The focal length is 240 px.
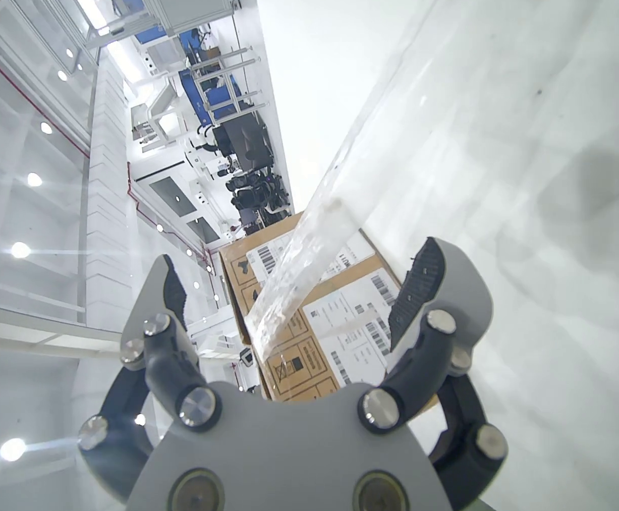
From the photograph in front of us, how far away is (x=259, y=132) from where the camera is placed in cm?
333.7

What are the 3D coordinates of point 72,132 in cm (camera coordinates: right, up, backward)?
(-444.7, 229.3, -396.2)

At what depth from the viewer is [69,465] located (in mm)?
2693

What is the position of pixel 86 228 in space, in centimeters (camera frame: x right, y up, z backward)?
(-386.7, 45.5, -384.1)

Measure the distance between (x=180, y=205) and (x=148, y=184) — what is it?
0.852 meters

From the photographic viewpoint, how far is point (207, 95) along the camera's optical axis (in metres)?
2.744

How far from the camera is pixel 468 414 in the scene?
0.229ft

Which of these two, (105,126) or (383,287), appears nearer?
(383,287)

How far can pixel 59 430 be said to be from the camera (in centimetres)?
275.4

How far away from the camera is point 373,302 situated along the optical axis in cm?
23.4

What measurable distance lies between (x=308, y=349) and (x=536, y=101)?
21.3 centimetres

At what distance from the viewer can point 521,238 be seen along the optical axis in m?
0.111

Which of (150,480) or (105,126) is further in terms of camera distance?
(105,126)

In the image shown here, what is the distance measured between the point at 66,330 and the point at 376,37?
4217 mm

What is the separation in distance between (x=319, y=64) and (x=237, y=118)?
3.572m

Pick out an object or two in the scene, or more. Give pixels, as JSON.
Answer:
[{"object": "clear tape strip", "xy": [307, 248]}]

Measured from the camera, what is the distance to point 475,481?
55 millimetres
